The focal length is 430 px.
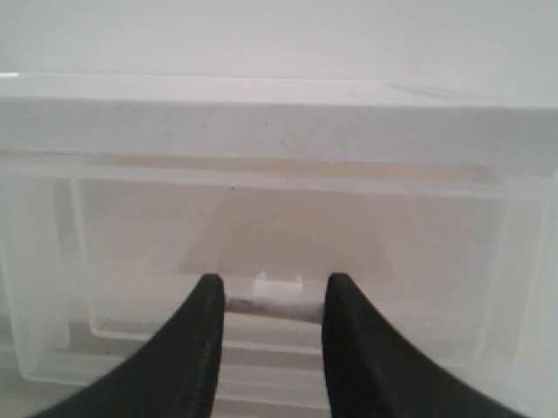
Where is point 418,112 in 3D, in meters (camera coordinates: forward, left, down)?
(0.127, -0.041, -0.023)

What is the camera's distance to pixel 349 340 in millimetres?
87

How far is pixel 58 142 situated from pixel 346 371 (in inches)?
4.65

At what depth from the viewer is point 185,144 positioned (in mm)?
137

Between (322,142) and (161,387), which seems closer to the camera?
(161,387)

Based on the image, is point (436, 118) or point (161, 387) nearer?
point (161, 387)

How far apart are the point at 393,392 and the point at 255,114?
89mm

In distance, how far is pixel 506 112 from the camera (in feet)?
0.408

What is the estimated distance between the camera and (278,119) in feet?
0.433

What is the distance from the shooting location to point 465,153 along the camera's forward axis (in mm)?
129

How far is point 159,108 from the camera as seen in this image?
0.135m

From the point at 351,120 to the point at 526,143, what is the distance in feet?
0.166

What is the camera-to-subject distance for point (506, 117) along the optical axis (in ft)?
0.409

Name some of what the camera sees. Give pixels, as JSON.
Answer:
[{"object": "small white handle", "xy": [277, 285]}]

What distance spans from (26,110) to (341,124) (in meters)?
0.101

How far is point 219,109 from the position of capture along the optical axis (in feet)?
0.436

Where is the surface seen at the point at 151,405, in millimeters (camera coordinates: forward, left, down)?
(61, 18, 30)
